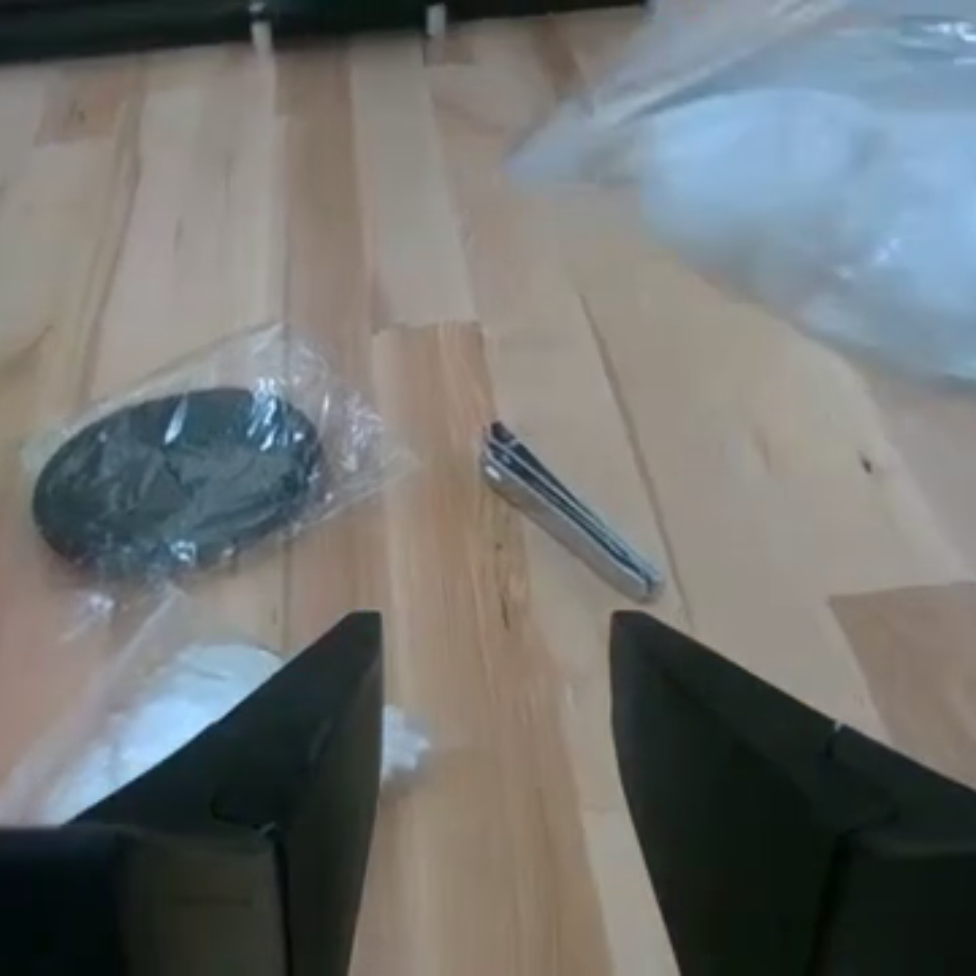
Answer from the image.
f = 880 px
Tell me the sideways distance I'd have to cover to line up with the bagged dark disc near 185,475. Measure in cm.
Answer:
My estimate is 9.3 cm to the left.
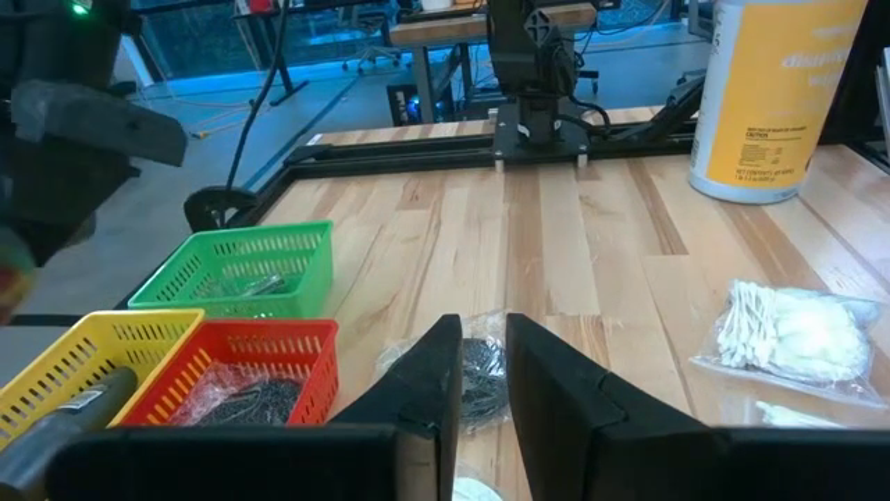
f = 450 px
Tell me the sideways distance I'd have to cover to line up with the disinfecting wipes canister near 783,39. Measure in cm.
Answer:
My estimate is 26.6 cm to the right.
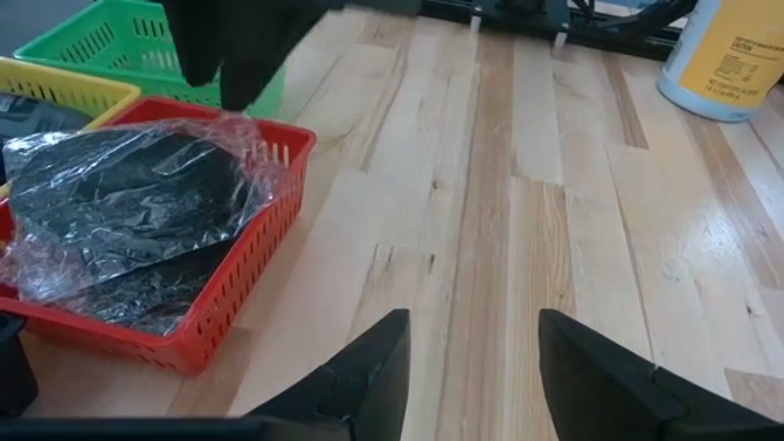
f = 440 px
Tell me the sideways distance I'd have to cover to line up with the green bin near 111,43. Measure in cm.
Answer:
My estimate is 28.0 cm to the left.
